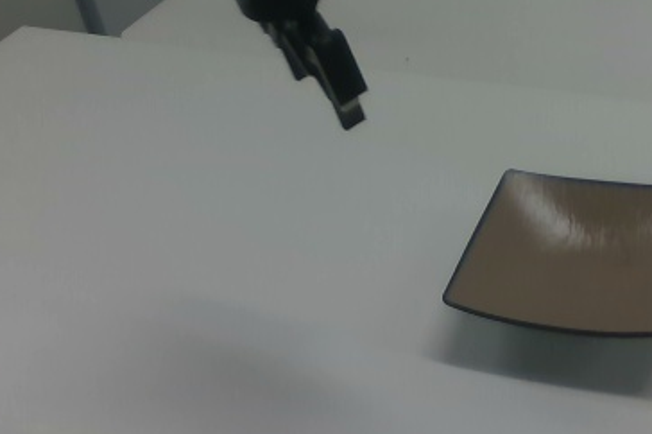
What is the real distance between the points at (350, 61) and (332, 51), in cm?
1.9
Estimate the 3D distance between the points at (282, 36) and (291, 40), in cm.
0.8
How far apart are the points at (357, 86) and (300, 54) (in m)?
0.054
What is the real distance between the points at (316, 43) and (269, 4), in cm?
4.7
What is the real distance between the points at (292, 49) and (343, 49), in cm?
5.1
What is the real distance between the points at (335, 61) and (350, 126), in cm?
7.4
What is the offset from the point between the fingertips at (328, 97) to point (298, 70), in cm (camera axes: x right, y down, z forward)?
-2.8, -2.5, 2.5
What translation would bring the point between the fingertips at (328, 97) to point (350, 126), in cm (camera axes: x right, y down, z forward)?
2.0, 2.5, -4.5
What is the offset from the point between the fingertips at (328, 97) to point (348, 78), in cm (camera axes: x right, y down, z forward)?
1.9, -1.4, -6.9
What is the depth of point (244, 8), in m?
0.842
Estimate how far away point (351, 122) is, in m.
0.894
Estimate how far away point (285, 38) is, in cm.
86.6
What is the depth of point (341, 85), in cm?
86.4
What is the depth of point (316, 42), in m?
0.828
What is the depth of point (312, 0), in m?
0.840
